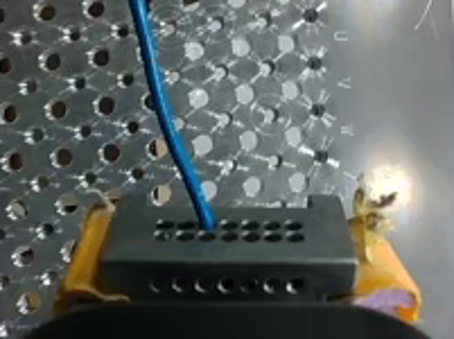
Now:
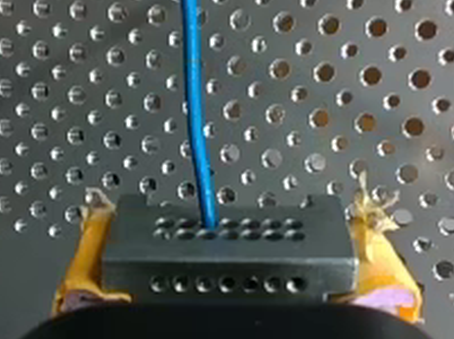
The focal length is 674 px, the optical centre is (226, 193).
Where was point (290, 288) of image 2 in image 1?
moved
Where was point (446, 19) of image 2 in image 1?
out of view
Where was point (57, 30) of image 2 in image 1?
out of view
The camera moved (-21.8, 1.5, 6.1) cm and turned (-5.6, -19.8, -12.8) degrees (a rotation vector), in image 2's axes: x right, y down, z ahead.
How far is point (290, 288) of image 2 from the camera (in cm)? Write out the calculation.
Same point in image 1: it moved, so can't triangulate
Estimated depth ≈ 11.3 cm
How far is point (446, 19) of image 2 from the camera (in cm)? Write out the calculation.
Same point in image 1: out of view, so can't triangulate
Estimated depth ≈ 27.9 cm
